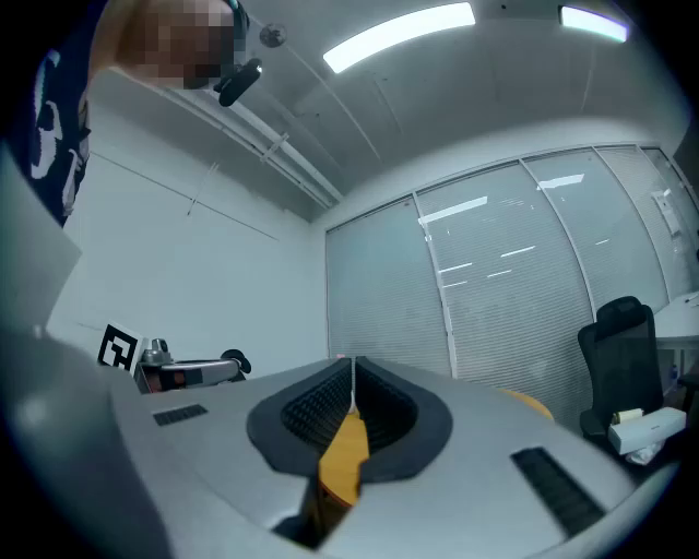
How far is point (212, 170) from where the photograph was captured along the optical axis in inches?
45.19

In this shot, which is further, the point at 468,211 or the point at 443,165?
the point at 443,165

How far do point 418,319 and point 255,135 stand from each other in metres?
2.138

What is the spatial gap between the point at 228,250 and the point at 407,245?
1.513 metres

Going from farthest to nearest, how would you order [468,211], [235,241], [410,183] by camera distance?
[410,183], [235,241], [468,211]

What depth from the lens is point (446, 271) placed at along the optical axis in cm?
112.6

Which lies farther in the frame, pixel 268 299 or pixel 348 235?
pixel 348 235

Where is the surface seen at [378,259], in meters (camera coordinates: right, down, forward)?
(0.250, -0.159, 1.472)

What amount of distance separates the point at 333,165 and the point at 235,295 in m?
2.009

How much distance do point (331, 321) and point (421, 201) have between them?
4.649 feet

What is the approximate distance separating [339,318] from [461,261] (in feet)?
3.772

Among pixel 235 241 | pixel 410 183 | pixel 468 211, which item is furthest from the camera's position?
pixel 410 183

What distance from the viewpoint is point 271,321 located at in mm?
1327

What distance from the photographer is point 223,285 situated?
1.083 meters

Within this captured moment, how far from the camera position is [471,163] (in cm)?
115.4

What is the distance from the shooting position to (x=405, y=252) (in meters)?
1.345

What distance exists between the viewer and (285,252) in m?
1.664

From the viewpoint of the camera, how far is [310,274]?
73.44 inches

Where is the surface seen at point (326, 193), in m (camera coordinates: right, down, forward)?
(-0.303, -1.017, 1.881)

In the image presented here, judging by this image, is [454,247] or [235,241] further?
[235,241]

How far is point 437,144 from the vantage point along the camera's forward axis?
54.59 inches

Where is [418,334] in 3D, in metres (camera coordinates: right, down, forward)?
(0.502, 0.427, 1.130)

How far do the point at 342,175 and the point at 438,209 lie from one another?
142.7cm
